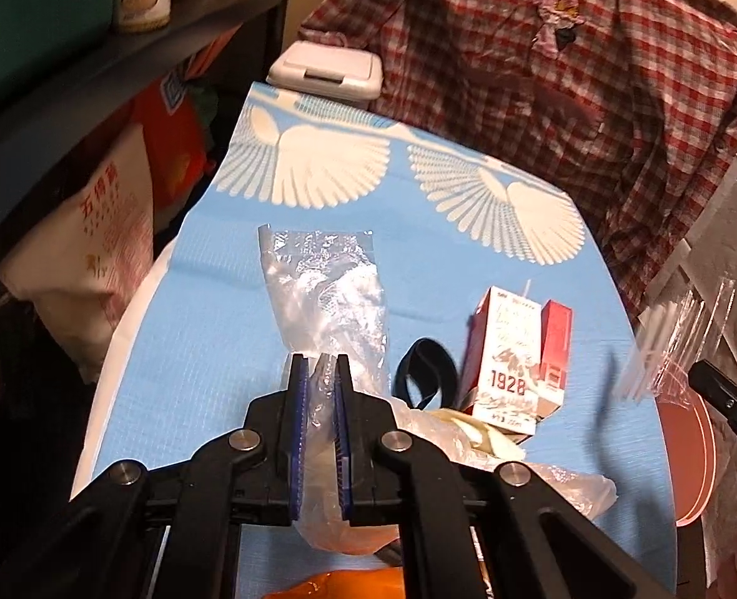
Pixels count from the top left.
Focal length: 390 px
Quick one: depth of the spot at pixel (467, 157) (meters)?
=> 0.481 m.
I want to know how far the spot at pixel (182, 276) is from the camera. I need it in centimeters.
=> 26.4 cm.
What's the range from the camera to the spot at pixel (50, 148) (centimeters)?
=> 16.1 cm.
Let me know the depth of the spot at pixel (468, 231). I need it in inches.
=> 16.1 in.
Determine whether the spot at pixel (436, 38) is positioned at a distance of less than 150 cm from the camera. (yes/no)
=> Yes.
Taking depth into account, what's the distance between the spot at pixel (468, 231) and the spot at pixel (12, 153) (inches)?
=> 16.2 in.
